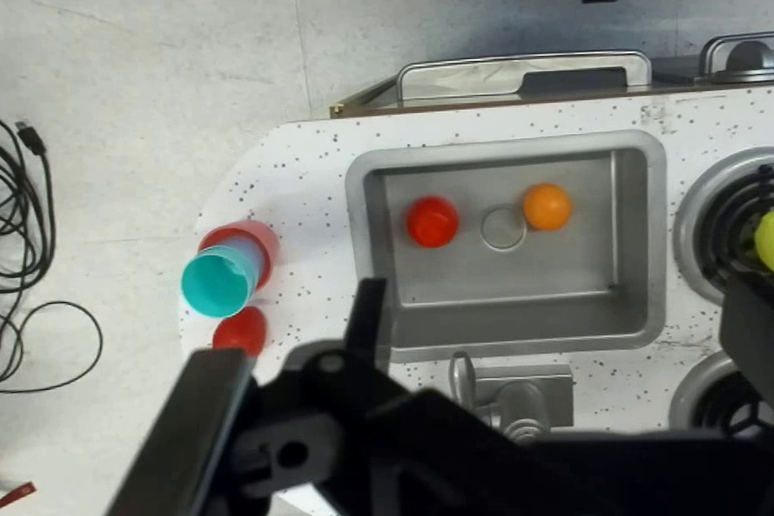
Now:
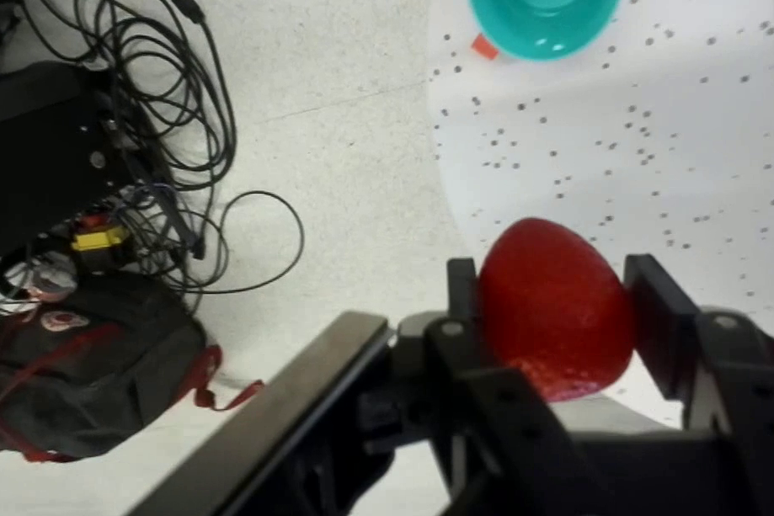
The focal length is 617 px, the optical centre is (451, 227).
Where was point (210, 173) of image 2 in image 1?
[21, 281]
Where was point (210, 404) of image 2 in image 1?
out of view
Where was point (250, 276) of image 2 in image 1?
[41, 378]
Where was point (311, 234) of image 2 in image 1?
[109, 345]
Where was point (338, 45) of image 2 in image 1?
[162, 193]
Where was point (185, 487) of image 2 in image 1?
on the gripper
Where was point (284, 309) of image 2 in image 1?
[69, 411]
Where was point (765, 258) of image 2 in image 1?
hidden
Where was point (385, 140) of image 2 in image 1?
hidden
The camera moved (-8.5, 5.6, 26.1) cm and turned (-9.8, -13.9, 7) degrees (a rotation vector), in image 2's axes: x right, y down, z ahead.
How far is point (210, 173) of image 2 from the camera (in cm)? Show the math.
In image 1: (21, 281)
Lens distortion: small
With the camera's turn undone = (21, 281) rotated by (9.8, 13.9, -7) degrees = (218, 212)
Disparity in y = 212 - 173 = 39 px
Pixels from centre = 212 - 227 = -15 px
Depth = (focal length * move down - pixels from centre * move ahead) / disparity = (617 * 5.6 - (-15) * 26.1) / 39 = (3455.2 - (-391.5)) / 39 = 3846.7 / 39 = 98.6 cm
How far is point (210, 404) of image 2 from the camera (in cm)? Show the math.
In image 1: out of view, so can't triangulate
Depth ≈ 120.9 cm
